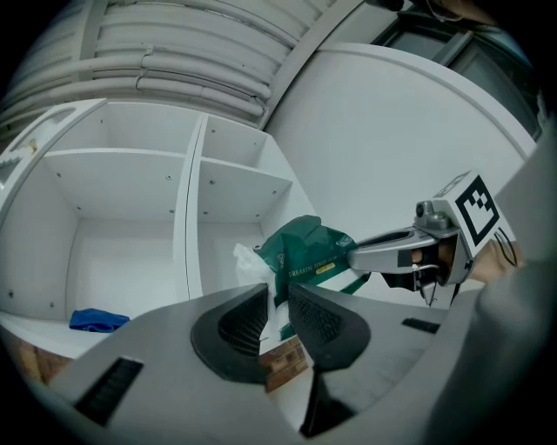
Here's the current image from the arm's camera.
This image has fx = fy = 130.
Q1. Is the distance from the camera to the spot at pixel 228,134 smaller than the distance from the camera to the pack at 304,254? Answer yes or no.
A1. No

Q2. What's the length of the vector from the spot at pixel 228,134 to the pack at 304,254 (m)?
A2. The distance is about 0.553 metres.

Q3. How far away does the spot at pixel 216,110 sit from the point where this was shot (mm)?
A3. 787 millimetres, roughly.

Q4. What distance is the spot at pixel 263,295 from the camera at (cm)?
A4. Estimated at 9.8 centimetres.

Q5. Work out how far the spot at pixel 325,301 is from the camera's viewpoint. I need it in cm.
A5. It's 7.2 centimetres away.

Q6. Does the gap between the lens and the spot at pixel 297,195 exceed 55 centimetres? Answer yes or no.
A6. No

